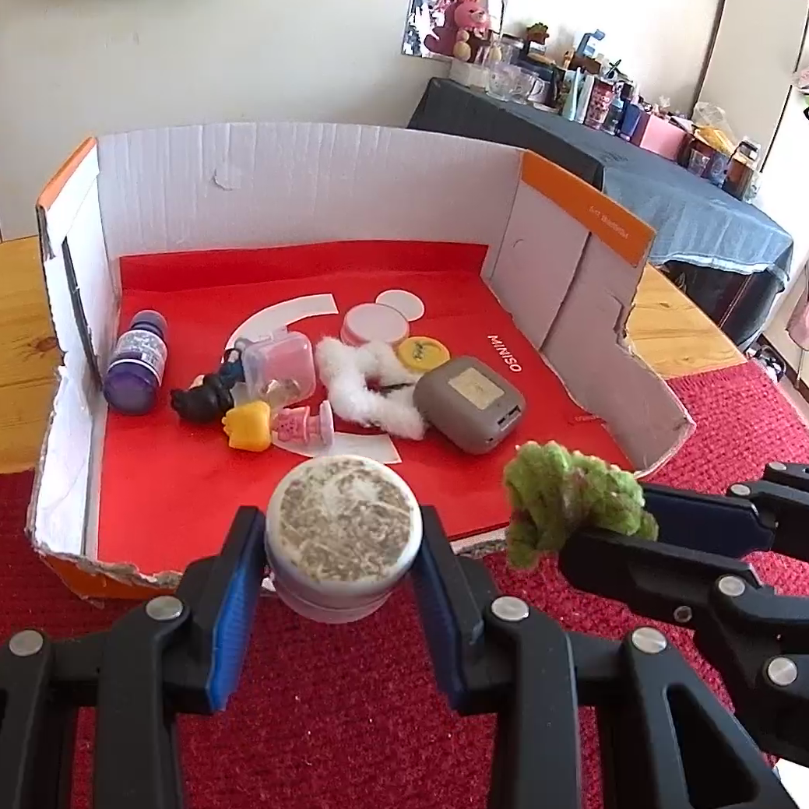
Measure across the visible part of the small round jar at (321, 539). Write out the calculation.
Real size ≈ 3.3 cm
Edges: (265, 539), (420, 539)
Apparent size = 420 - 265 = 155 px
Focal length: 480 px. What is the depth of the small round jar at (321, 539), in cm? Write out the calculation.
Depth = focal length * real size / apparent size = 480 * 3.3 / 155 = 10.2 cm
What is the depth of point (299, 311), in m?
0.29
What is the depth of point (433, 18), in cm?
93.8
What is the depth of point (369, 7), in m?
0.90
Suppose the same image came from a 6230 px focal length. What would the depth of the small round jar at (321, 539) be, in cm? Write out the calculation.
Depth = focal length * real size / apparent size = 6230 * 3.3 / 155 = 132.6 cm
